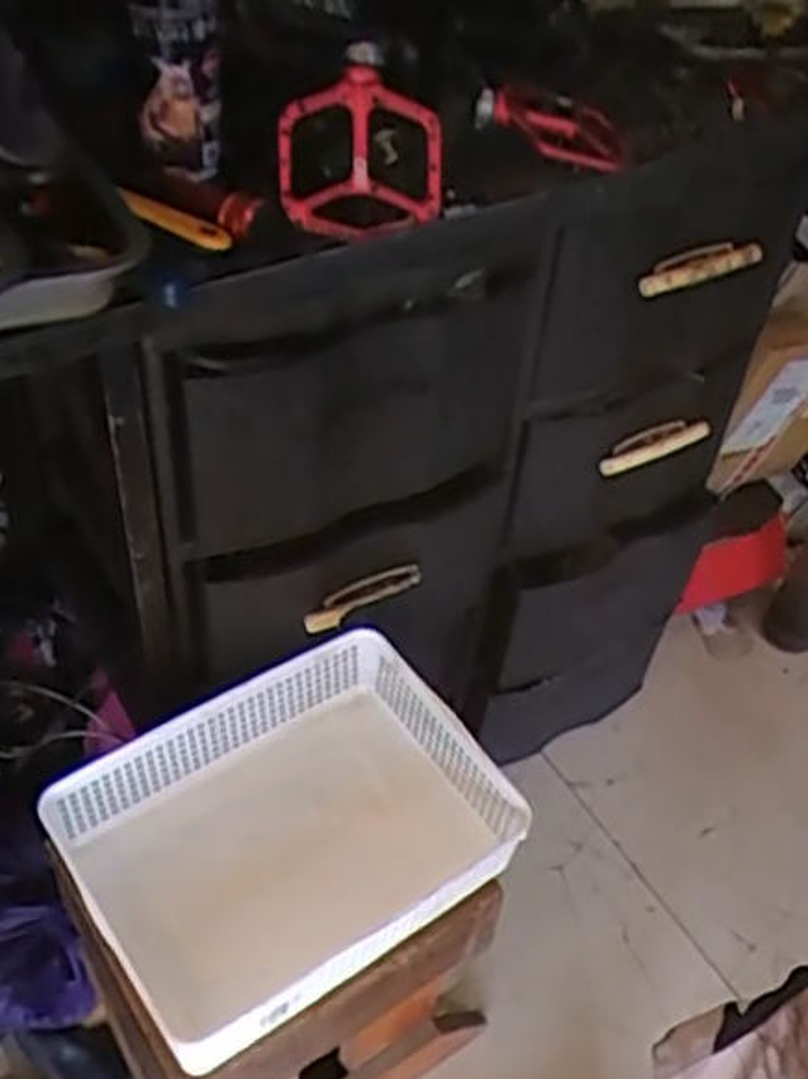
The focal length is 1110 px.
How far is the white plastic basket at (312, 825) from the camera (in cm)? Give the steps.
Edge pixels: (107, 944), (467, 729)
Real span ≈ 34.7 cm
Span in the image = √((467 - 107)² + (944 - 729)²) = 419 px
Depth = focal length · real span / span in the image = 1110 · 34.7 / 419 = 91.9 cm
